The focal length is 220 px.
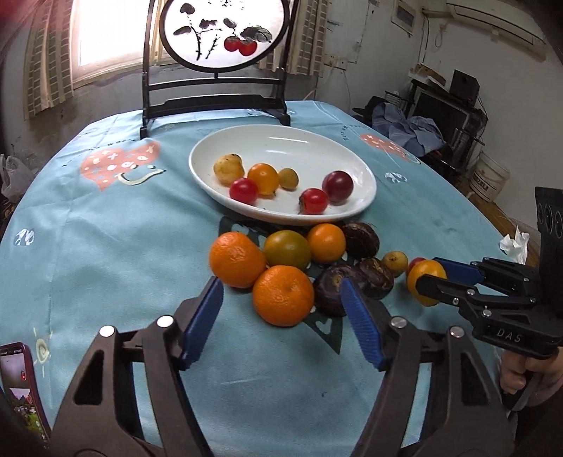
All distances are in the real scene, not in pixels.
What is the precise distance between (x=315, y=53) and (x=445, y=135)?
97.7cm

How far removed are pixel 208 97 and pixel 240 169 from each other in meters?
0.336

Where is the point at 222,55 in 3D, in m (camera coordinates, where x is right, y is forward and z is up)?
(-0.139, 0.380, 0.392)

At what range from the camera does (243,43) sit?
1.212ft

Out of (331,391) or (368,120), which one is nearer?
(331,391)

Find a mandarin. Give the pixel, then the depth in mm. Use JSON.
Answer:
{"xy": [283, 295], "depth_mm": 138}

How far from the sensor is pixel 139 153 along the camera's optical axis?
0.303 meters

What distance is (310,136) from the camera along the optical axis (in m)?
0.377

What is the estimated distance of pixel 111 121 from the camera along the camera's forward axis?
43.7 centimetres

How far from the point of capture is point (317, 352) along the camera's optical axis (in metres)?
0.137

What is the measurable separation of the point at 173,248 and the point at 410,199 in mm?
346

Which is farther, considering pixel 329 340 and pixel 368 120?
pixel 368 120

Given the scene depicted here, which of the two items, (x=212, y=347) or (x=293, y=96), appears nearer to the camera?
(x=212, y=347)

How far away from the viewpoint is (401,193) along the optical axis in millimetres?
320

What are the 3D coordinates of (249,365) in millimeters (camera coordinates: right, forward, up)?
(-22, 125, -98)

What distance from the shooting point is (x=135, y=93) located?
74.5cm

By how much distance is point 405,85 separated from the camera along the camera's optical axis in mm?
1251

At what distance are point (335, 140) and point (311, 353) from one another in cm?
43.2
